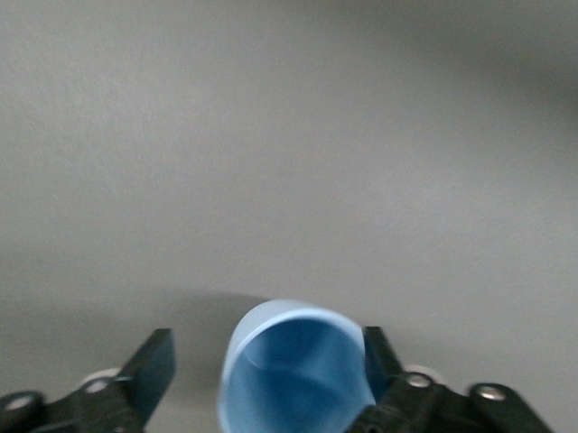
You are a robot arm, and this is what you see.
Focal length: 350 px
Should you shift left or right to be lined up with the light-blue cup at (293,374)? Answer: right
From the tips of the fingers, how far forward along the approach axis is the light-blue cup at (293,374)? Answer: 7.8cm
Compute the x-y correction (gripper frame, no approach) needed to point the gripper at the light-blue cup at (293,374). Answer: right by 1.2cm; down by 5.4cm
